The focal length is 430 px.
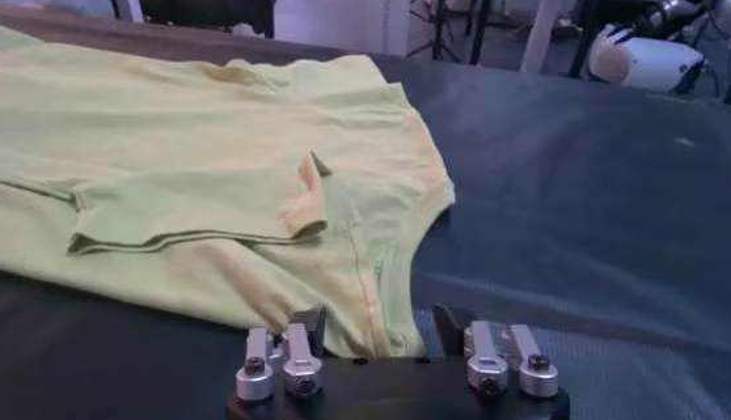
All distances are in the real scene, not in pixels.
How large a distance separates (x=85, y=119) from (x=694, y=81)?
115.91 inches

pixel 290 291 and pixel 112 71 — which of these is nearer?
pixel 290 291

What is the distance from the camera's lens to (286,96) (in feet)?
1.514

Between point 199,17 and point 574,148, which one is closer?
point 574,148

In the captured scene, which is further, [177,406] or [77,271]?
[77,271]

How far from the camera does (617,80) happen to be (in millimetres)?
2390

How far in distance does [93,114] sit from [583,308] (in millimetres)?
454

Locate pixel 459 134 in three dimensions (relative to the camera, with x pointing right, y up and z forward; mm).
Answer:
(91, 74, 421)

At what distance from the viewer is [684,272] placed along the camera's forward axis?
0.964 ft

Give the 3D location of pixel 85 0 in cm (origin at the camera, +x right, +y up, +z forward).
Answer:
(-160.0, 119.8, 244.3)

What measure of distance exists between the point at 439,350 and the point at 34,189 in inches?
12.34

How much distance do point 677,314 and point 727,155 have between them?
9.68 inches

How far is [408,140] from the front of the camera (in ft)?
1.329

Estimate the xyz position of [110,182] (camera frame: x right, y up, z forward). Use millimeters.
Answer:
(-190, 20, 318)

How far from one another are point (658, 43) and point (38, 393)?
9.421 ft

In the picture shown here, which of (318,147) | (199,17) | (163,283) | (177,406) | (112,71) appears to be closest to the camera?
(177,406)

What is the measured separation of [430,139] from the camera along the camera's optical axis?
39.8 centimetres

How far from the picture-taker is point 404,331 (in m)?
0.260

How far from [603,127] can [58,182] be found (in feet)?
1.633

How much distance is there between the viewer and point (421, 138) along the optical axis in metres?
0.404

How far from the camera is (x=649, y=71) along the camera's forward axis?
7.498 ft

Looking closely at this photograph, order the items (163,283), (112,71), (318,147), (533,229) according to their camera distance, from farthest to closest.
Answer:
(112,71), (318,147), (533,229), (163,283)

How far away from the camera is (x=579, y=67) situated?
6.867ft
